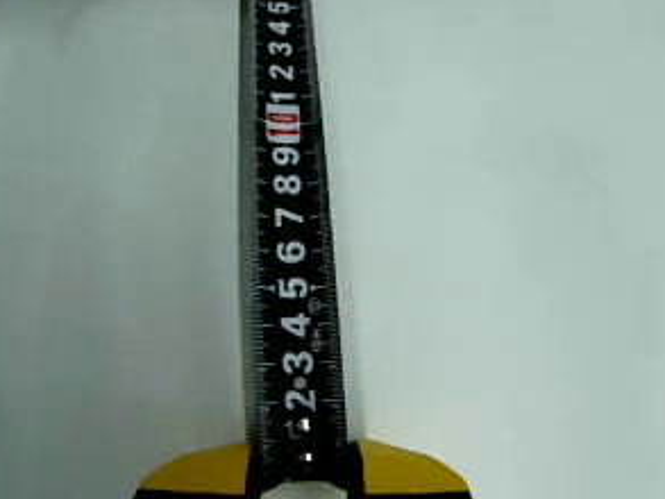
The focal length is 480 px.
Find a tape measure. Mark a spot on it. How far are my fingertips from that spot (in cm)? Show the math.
Where the fingertips would meet: at (316, 422), depth ≈ 12.5 cm
Tape measure: at (296, 377), depth ≈ 11.1 cm
Ahead = object depth - fingertip depth = 11.1 - 12.5 = -1.4 cm
Right of the fingertips ≈ -0.6 cm
Down from the fingertips ≈ -2.0 cm
Distance = sqrt(ahead^2 + right^2 + down^2) = sqrt((-1.4)^2 + (-0.6)^2 + (-2.0)^2) = 2.5 cm
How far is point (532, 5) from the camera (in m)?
0.167
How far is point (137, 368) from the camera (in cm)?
13.1
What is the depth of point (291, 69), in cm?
14.4
